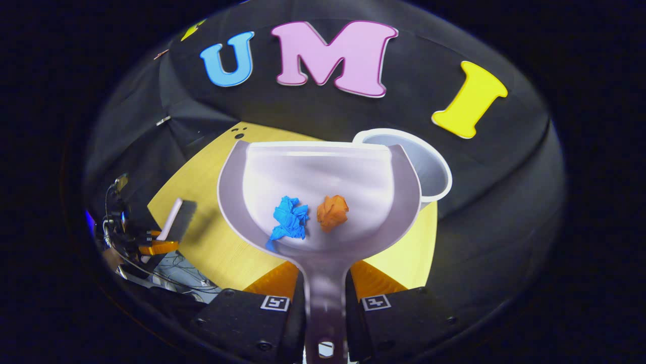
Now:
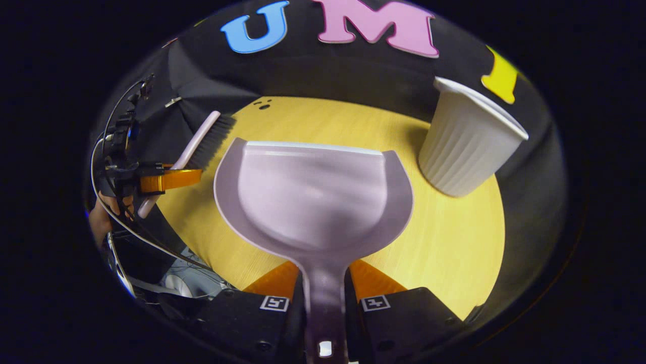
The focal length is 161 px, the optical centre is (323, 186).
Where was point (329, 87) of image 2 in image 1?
[294, 120]
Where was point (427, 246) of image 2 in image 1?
hidden
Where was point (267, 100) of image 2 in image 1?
[243, 127]
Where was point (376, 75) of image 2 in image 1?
[333, 111]
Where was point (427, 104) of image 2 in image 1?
hidden
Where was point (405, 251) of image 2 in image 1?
hidden
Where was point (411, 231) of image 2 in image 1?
hidden
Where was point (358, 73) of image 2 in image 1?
[316, 108]
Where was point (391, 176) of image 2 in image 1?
moved
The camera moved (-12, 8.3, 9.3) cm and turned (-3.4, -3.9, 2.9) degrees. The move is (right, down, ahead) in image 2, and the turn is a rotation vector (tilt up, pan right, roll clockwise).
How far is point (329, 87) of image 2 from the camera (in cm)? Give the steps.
In image 1: (294, 120)
Lens distortion: too large to triangulate
Depth by eye ≈ 50.1 cm
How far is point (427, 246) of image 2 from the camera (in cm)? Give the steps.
In image 1: hidden, so can't triangulate
Depth by eye ≈ 26.7 cm
